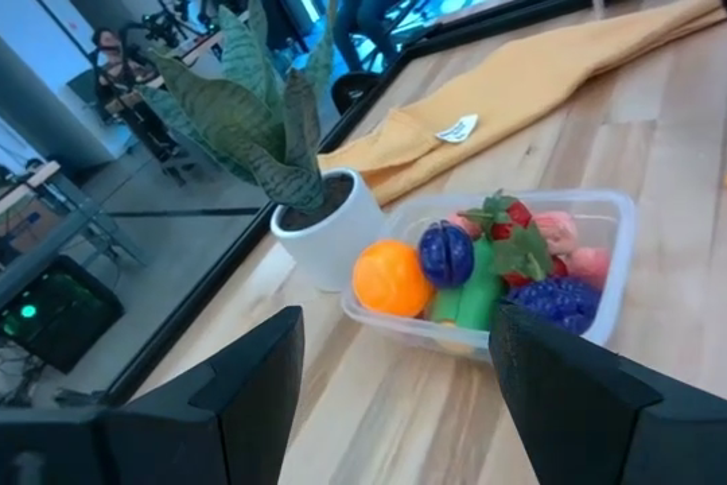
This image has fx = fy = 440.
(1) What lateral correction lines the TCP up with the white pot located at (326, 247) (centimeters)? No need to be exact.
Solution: left by 3
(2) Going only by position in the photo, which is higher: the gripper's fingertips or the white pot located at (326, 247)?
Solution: the white pot located at (326, 247)
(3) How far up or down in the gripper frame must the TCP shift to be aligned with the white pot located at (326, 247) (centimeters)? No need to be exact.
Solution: down by 7
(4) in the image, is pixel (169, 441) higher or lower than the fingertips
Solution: lower
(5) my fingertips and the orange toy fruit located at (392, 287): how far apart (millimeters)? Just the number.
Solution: 172
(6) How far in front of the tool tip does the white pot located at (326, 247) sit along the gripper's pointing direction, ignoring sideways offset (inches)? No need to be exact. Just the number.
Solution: 10
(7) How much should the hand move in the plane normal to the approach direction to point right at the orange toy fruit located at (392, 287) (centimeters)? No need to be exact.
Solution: right by 1 / down by 6
